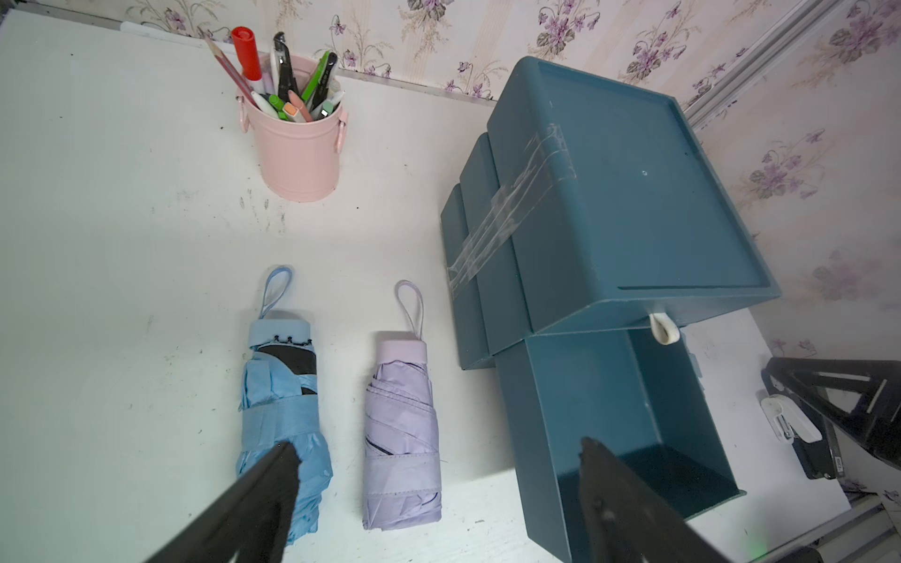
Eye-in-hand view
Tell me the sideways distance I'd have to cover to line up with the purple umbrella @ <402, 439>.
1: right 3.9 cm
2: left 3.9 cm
2

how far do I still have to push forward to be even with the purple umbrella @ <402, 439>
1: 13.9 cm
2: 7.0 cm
1

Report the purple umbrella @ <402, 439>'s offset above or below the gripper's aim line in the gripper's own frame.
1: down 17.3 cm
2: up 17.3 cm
1

